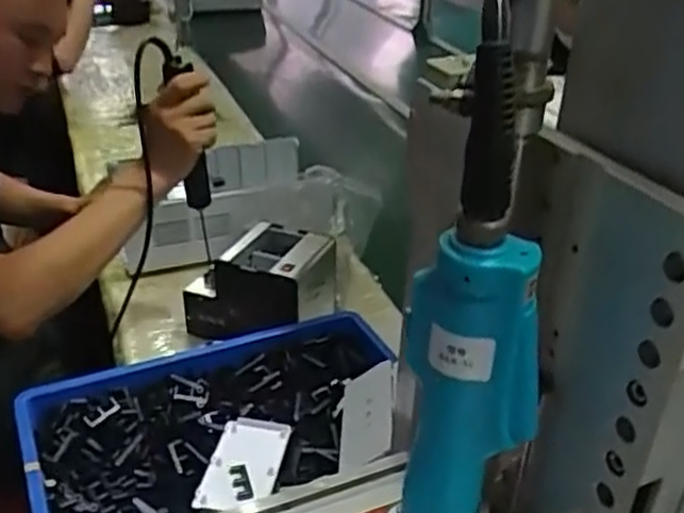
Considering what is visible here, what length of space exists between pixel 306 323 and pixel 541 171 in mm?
726

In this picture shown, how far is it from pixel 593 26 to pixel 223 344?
748 mm

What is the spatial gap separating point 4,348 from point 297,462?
0.628 meters

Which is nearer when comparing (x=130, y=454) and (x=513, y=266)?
(x=513, y=266)

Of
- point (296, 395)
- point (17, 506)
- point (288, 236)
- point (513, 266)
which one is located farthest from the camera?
point (17, 506)

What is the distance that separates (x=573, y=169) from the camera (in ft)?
0.922

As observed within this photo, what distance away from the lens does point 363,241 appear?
124.8cm

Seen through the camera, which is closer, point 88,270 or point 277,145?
point 88,270

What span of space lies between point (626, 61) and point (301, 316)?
0.781 meters

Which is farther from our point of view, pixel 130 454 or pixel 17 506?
pixel 17 506

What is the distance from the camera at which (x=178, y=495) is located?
0.763 meters

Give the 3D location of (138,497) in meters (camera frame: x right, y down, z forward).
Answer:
(-0.212, 0.251, 0.764)

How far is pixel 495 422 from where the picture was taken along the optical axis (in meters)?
0.282

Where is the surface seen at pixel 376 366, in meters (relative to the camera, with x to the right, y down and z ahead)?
(0.041, 0.132, 0.881)

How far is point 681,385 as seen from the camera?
0.264 m

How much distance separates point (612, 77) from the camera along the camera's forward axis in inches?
11.17

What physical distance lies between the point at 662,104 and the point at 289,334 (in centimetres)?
74.1

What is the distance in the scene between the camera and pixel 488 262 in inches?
9.78

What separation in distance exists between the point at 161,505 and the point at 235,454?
0.091m

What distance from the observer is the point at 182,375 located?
913 millimetres

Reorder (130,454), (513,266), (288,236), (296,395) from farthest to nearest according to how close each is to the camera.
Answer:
(288,236), (296,395), (130,454), (513,266)

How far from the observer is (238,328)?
988mm

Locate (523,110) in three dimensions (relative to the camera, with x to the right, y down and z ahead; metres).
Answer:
(0.065, -0.053, 0.266)
